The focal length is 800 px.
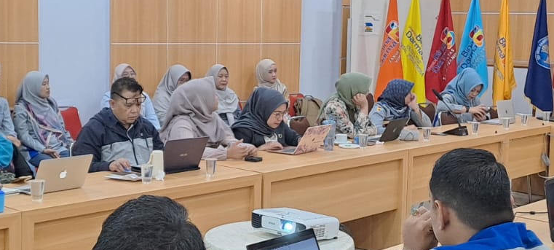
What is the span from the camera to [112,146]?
4.59 metres

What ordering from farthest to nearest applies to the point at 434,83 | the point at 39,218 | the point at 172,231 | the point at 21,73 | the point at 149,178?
the point at 434,83 → the point at 21,73 → the point at 149,178 → the point at 39,218 → the point at 172,231

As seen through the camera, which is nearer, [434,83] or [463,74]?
[463,74]

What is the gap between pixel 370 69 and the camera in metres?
9.41

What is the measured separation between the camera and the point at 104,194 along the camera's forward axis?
12.2ft

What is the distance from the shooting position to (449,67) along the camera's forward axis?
9.72 m

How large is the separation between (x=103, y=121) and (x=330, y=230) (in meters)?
1.86

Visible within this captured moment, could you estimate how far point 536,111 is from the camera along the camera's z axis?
32.1 feet

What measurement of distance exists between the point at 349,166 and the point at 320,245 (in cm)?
181

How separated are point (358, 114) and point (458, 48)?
4.27 metres

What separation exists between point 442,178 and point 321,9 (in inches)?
288

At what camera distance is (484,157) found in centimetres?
199

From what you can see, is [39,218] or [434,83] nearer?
[39,218]

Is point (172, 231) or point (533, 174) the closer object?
point (172, 231)

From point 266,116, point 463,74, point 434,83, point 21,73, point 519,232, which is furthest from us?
point 434,83

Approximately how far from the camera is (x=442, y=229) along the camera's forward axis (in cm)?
200

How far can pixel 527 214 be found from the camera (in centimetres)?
386

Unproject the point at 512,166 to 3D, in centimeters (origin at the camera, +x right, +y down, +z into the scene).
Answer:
(196, 34, 669)

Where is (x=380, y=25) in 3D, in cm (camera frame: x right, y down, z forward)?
(121, -117, 946)

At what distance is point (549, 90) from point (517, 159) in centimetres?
311

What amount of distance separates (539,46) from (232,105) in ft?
12.8

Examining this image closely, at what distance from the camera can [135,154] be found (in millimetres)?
4641

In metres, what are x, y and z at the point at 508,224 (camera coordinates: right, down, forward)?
(0.55, 0.24, 1.93)
